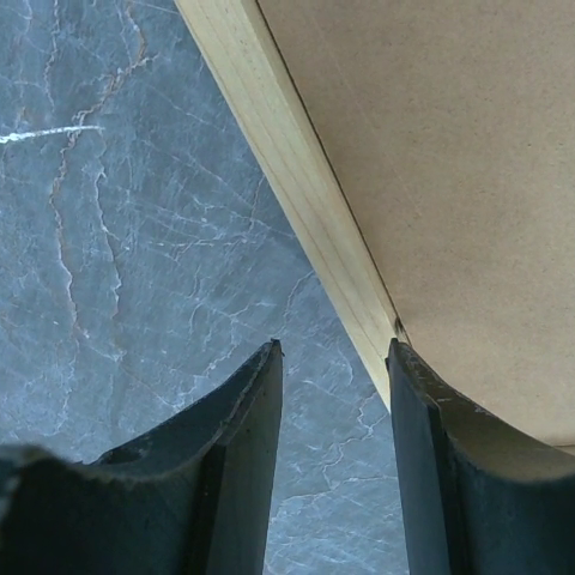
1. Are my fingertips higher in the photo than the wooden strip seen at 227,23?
No
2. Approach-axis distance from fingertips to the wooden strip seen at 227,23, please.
4.2 cm
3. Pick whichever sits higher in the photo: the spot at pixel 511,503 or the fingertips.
The fingertips
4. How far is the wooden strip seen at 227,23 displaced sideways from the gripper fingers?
Left: 2.4 cm
